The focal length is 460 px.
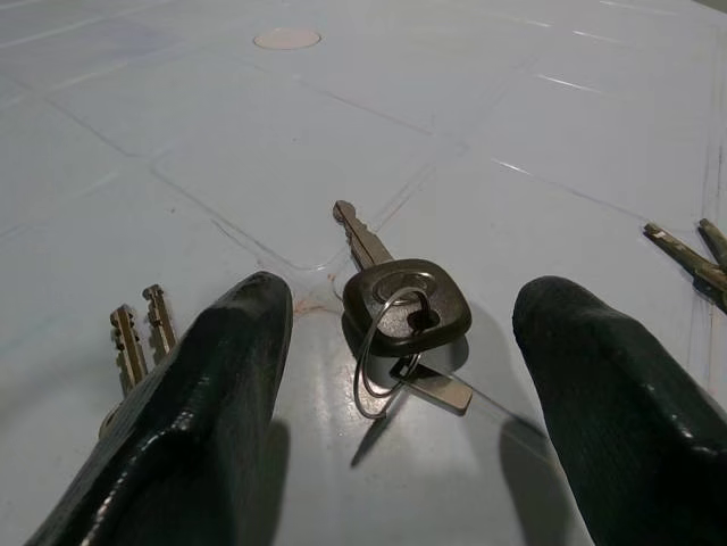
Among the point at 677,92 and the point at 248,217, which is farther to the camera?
the point at 677,92

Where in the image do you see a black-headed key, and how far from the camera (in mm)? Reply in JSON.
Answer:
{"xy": [403, 302], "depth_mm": 121}

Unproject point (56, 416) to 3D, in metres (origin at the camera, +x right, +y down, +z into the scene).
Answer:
(-0.073, 0.036, 0.108)

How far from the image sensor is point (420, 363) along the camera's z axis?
12.2cm

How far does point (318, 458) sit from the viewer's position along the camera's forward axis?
0.342 feet

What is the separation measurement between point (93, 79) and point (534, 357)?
0.28m

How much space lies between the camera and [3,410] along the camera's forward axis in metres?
0.11

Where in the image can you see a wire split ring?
[381,365]

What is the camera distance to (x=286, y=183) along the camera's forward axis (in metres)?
0.18

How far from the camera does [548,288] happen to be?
0.10 meters

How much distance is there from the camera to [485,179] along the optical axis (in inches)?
7.18

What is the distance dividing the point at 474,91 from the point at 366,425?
199mm

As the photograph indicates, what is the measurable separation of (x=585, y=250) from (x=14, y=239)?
7.56 inches

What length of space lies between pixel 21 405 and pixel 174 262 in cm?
5.6

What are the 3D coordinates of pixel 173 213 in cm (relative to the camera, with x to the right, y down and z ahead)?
(-6.9, -1.9, 16.7)

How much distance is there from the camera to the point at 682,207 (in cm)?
16.9

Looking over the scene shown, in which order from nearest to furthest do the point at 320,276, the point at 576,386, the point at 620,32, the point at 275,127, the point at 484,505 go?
the point at 576,386 < the point at 484,505 < the point at 320,276 < the point at 275,127 < the point at 620,32

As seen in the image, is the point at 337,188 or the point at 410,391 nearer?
the point at 410,391

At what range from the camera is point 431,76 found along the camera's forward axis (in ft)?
0.86
